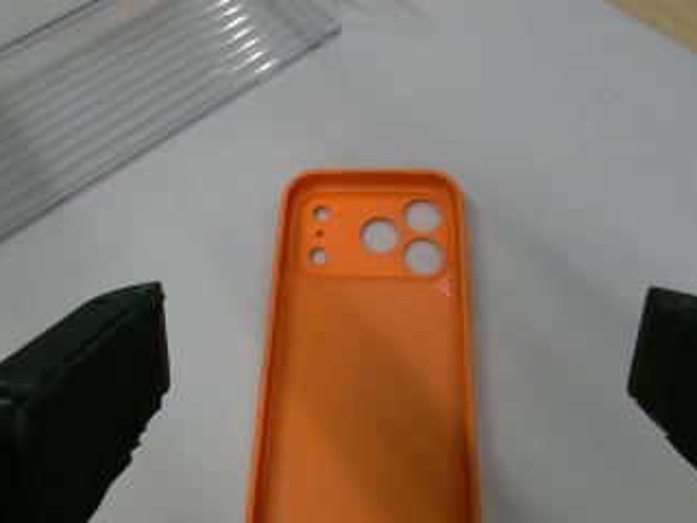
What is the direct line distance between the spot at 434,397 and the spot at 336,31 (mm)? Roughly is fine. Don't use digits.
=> two hundred five millimetres
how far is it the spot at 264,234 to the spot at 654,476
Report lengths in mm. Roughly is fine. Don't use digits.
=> one hundred seventy-four millimetres
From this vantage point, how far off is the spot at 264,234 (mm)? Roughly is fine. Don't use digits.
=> two hundred thirteen millimetres
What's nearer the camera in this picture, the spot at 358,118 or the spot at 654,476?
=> the spot at 654,476
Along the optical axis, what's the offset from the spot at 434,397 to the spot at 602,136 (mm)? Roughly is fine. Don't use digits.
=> forty-seven millimetres
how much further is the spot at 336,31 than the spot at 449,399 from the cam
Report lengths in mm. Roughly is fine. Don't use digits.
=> ninety-two millimetres
